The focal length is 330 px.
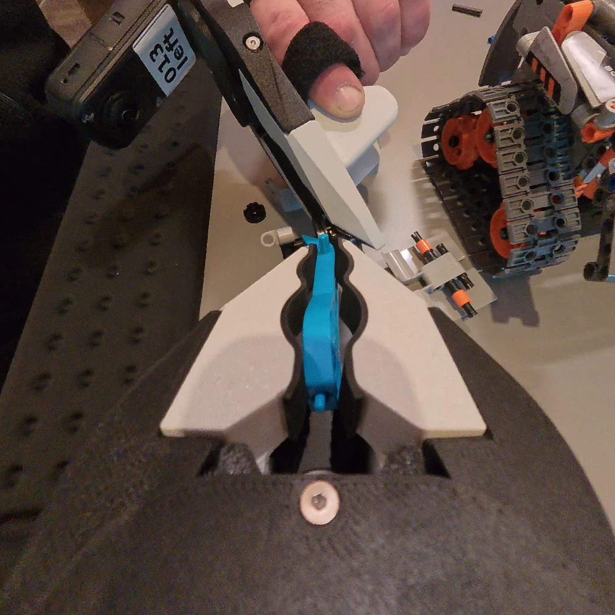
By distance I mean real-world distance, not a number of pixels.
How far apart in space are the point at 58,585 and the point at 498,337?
0.200 metres

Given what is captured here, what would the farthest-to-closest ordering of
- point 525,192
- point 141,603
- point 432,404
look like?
1. point 525,192
2. point 432,404
3. point 141,603

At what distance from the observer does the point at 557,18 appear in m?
0.133

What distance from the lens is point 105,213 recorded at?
230mm

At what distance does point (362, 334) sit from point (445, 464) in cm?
3.5

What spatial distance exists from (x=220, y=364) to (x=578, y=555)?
0.070 m

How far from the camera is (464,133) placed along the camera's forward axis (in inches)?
7.78

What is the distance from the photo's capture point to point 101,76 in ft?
0.510

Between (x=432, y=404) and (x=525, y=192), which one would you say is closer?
(x=432, y=404)

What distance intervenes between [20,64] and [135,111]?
150mm

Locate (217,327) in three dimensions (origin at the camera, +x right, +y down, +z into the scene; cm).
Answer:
(-2.3, 0.5, 8.9)

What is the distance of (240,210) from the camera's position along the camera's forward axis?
0.794ft

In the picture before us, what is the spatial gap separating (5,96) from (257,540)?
326 millimetres

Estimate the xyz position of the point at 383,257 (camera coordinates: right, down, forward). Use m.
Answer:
(0.050, -0.034, 0.206)

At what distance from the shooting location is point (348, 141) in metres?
0.145

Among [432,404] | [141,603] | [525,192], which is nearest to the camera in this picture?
[141,603]

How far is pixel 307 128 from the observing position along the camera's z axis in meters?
0.134

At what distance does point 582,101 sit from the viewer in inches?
4.70

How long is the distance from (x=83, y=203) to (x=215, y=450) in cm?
24.4

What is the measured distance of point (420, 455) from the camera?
0.061m

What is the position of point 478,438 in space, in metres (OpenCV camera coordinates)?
(0.033, 0.025, 0.064)

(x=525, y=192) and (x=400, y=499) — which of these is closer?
(x=400, y=499)
